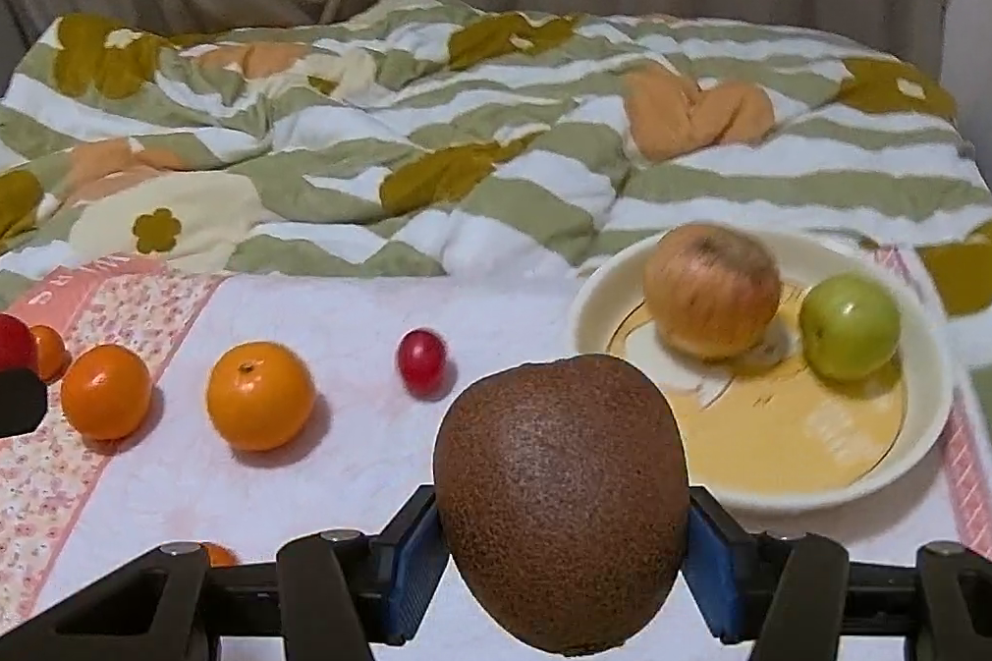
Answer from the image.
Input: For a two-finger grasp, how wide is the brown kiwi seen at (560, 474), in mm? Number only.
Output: 43
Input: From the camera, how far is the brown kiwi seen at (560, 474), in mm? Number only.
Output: 117
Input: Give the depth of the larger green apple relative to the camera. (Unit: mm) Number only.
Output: 349
